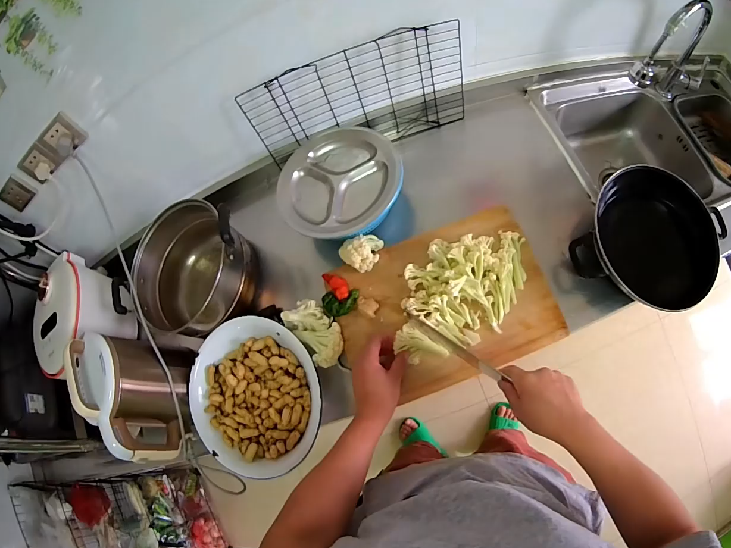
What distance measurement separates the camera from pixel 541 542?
199 mm

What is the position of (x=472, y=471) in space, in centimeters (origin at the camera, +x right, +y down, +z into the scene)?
(11.9, 23.8, 38.0)

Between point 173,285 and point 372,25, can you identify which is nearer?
point 372,25

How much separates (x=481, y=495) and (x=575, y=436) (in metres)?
0.126

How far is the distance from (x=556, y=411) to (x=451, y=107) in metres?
0.600

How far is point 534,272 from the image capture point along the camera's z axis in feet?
1.827

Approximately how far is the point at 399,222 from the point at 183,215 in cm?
45.4

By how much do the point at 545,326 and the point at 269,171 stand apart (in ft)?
2.124

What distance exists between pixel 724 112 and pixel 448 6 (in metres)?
0.930

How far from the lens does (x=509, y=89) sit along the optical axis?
0.709m

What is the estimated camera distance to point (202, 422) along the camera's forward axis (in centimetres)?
58.3

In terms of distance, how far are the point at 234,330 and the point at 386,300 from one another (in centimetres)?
27.4

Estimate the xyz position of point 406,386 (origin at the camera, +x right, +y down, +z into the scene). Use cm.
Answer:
(6.3, 18.1, 56.6)

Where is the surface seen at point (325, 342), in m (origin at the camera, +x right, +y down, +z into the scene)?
(-0.065, 0.107, 0.572)

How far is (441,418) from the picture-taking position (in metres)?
1.184

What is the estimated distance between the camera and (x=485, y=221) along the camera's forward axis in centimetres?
59.4

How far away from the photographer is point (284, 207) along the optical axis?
0.628 metres

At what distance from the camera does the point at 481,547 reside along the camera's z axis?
0.217 metres

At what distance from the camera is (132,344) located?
28.04 inches
